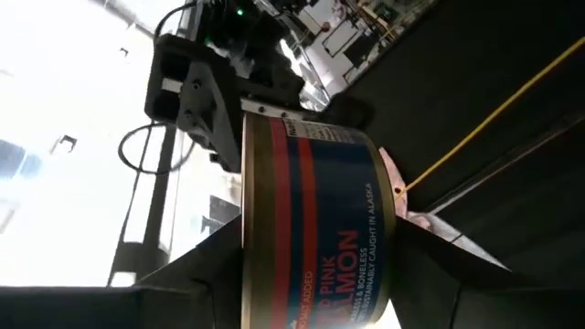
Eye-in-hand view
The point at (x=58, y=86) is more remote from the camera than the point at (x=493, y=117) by 0.5 meters.
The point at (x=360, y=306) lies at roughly 0.1 meters from the camera.
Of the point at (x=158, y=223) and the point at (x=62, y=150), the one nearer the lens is the point at (x=158, y=223).
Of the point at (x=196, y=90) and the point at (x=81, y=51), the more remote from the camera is the point at (x=81, y=51).
